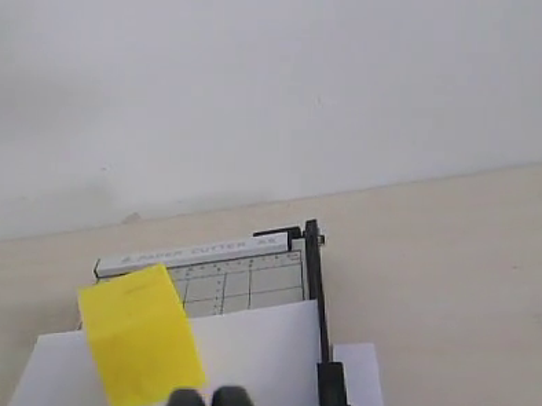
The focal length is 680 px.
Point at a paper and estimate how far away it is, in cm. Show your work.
Pixel: (135, 324)
Edges: (119, 276), (161, 400)
Size in pixels = √((161 − 119)² + (400 − 276)²) = 131 px
Actual size ≈ 8.4 cm
Distance = focal length × actual size / size in pixels = 680 × 8.4 / 131 = 43.6 cm
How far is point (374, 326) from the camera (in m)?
0.500
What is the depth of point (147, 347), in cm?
40.8
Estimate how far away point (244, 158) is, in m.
0.664
